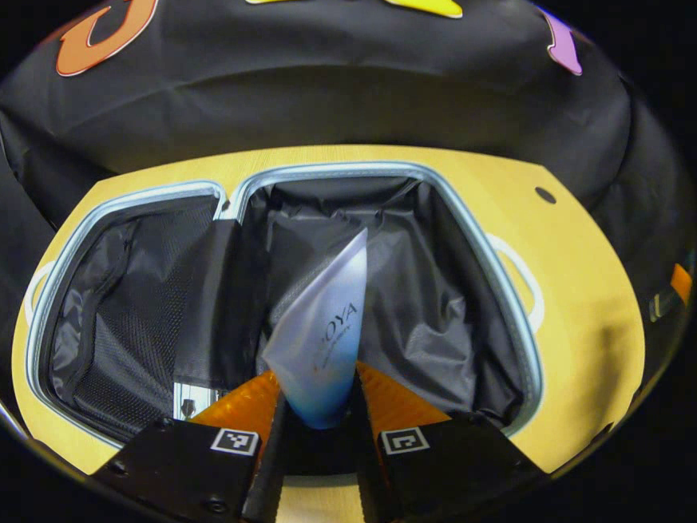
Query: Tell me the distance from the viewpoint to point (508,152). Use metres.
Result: 0.451 m.
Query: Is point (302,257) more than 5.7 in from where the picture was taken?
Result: Yes.
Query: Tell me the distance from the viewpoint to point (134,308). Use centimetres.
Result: 15.8 cm.
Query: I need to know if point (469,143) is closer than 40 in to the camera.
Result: Yes.
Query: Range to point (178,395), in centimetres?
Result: 10.5 cm.
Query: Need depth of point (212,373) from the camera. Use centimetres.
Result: 12.0 cm.
